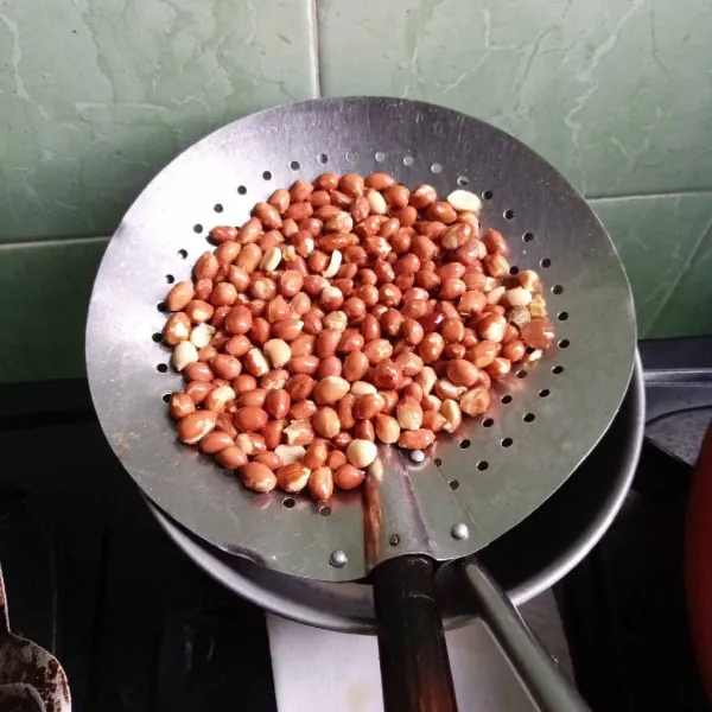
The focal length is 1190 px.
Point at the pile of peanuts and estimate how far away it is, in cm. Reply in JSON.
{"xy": [344, 330], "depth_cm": 50.9}
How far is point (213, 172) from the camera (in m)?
0.51
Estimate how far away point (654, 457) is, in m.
0.58
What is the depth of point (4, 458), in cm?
60.0
